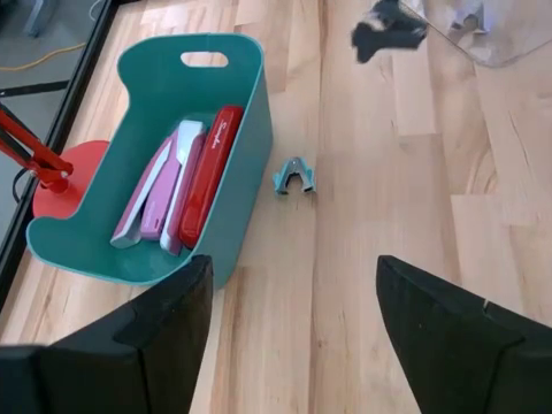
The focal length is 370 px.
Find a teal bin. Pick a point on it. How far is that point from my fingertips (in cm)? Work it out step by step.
Where the fingertips would meet: pixel (298, 275), depth ≈ 11.0 cm
Teal bin: pixel (177, 92), depth ≈ 47.3 cm
Forward = object depth − fingertip depth = 47.3 − 11.0 = 36.3 cm
Right of the fingertips ≈ -12.0 cm
Down from the fingertips ≈ -16.9 cm
Straight-line distance = √(forward² + right² + down²) = √(36.3² + (-12.0)² + (-16.9)²) = 41.8 cm
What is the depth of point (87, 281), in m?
0.443
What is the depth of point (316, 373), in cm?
33.7
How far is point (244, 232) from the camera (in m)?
0.412
